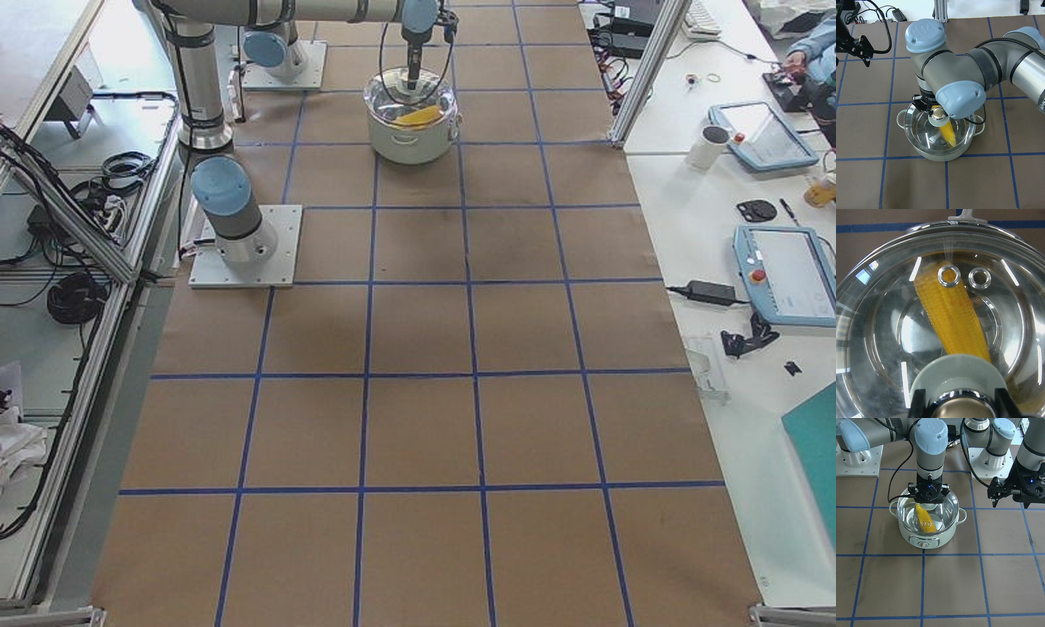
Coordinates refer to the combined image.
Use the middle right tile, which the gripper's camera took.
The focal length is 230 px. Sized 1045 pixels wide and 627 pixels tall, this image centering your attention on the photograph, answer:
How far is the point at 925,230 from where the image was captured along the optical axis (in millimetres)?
172

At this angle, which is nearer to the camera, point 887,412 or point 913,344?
point 887,412

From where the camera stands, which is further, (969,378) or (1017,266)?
(1017,266)

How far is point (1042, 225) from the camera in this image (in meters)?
0.298

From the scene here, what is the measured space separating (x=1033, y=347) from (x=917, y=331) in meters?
0.139

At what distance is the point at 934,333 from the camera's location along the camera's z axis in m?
0.294

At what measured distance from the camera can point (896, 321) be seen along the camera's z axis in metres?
0.267

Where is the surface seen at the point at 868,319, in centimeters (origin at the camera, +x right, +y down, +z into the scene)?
(-7.3, 0.7, 22.9)

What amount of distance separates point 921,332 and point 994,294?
10.5 cm

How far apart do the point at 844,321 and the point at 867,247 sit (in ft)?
0.465

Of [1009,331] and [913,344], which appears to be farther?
[913,344]

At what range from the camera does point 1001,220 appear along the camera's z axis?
0.297 m

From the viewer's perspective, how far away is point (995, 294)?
0.253 m

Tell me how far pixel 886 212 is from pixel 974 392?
0.835 ft

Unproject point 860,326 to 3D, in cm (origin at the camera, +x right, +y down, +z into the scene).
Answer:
(-7.9, 1.3, 22.2)

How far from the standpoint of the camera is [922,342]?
0.294 meters

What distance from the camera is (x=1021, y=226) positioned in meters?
0.298
